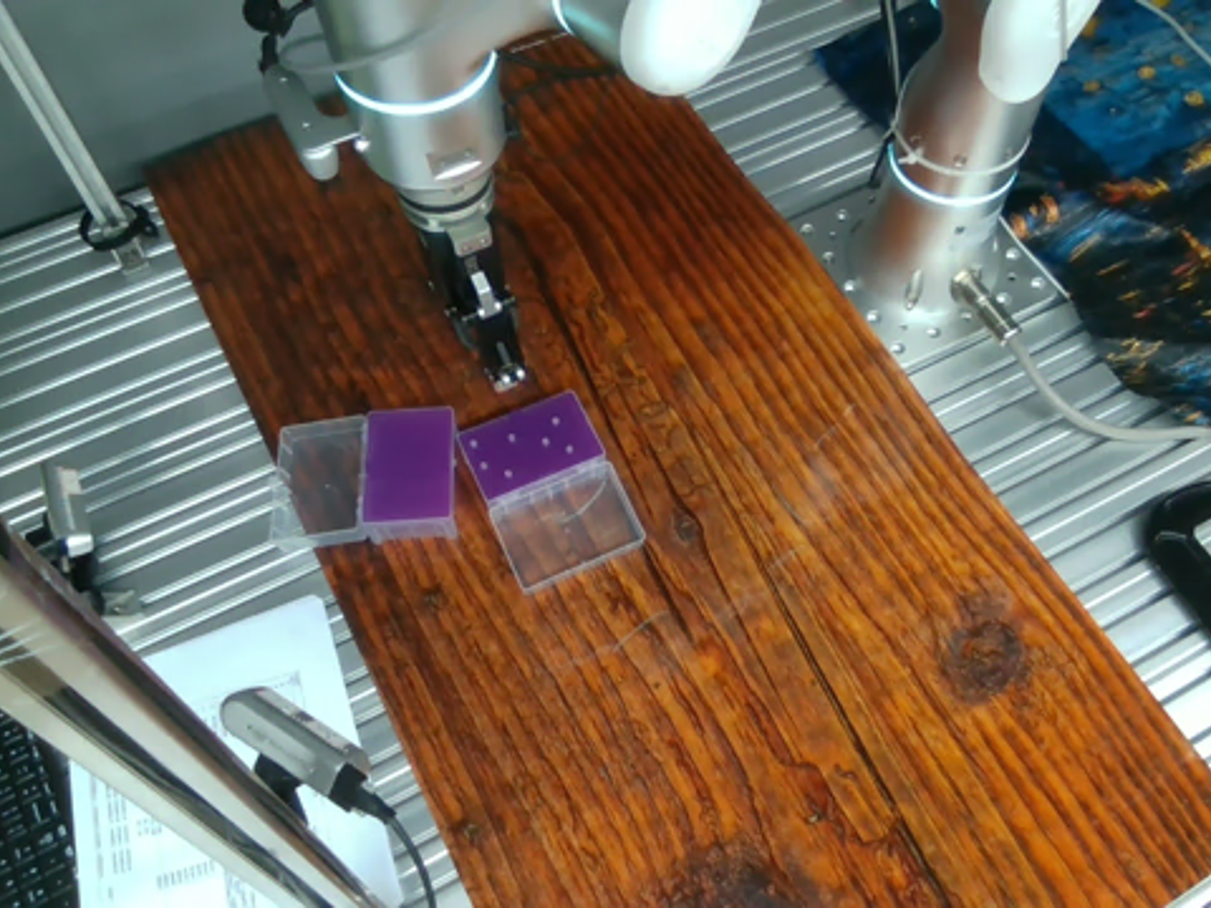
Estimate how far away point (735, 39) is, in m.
0.689
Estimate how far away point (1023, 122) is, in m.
1.040
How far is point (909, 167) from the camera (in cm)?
110.5
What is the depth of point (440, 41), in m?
0.675
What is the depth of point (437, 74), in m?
0.693
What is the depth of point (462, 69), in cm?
70.2
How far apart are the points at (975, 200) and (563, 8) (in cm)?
55.3
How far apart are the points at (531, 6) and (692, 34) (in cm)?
10.4
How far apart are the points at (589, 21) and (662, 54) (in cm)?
5.0
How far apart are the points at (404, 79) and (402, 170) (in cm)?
8.0
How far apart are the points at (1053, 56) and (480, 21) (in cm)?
52.3
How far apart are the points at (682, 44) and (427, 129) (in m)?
0.176
